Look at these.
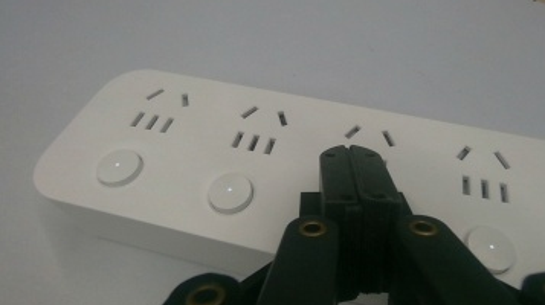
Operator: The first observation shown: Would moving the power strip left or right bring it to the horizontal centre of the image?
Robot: Right.
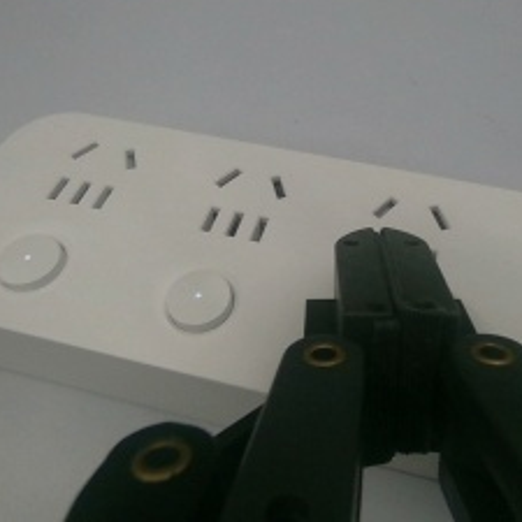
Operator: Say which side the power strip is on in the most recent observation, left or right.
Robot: Left.
